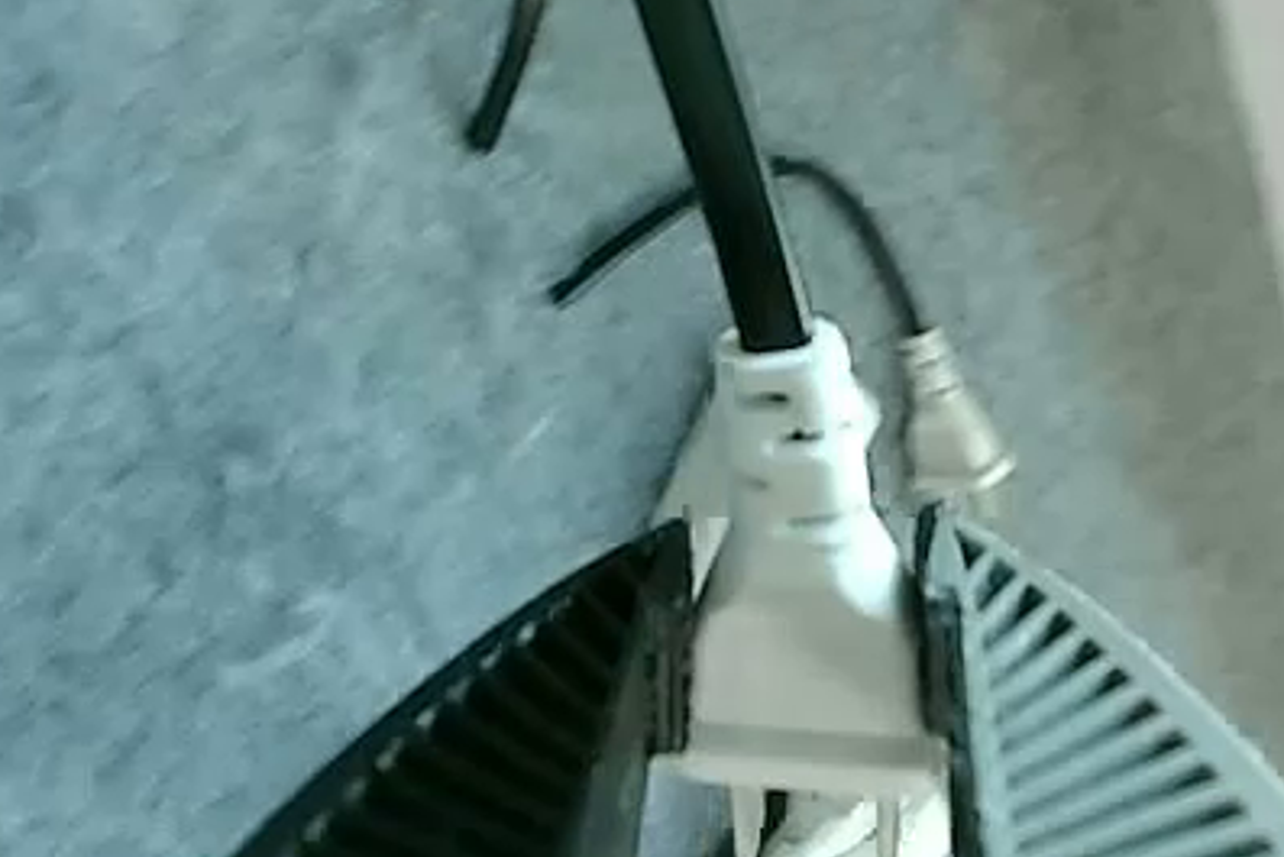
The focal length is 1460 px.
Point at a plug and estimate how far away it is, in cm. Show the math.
Location: (958, 457)
Edges: (899, 356), (978, 498)
Size in pixels = sqrt((978 - 899)^2 + (498 - 356)^2) = 162 px
Actual size ≈ 4.2 cm
Distance from the camera = focal length * actual size / size in pixels = 1460 * 4.2 / 162 = 37.9 cm
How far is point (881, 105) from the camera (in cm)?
33.8
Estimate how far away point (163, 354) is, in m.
0.21
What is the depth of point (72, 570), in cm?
20.5
